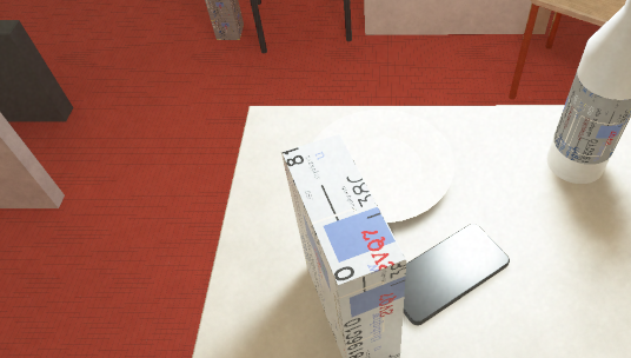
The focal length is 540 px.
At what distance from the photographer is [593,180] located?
0.673 m

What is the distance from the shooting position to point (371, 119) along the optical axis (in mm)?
767

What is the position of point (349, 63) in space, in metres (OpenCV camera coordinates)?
(0.150, -0.499, 2.302)

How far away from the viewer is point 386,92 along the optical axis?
2.165 metres

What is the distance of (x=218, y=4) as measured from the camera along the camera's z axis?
7.639 feet

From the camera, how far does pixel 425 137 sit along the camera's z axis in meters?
0.737

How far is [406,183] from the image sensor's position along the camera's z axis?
2.297 ft

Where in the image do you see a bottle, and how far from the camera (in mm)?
(612,75), 539 mm

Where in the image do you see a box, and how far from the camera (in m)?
(349, 253), 0.410 m

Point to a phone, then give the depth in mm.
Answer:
[450, 272], 607 mm

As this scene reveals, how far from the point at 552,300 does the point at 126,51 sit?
231.1 centimetres

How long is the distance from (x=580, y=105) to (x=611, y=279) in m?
0.205

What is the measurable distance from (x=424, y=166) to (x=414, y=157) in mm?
22

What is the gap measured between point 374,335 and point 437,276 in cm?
14.9

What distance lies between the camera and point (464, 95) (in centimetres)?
211.0

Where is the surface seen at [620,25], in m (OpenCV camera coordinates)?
(0.313, -0.157, 0.519)

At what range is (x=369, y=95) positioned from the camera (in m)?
2.161
